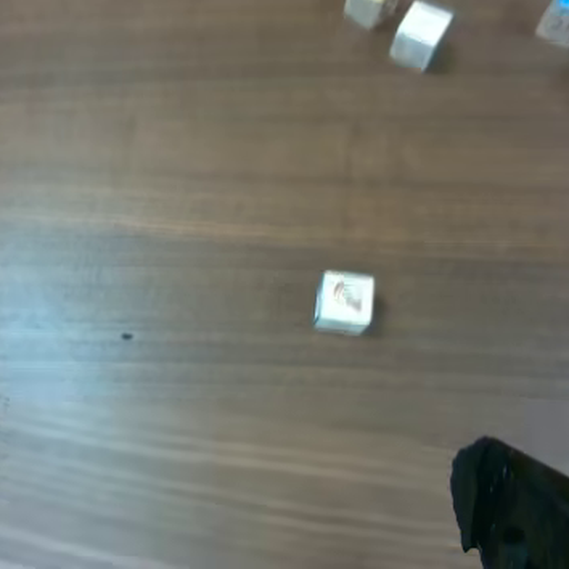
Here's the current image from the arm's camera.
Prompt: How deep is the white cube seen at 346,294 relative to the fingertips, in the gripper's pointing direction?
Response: 21.1 cm

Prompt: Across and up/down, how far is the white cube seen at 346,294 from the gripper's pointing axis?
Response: right by 7.9 cm and down by 7.5 cm

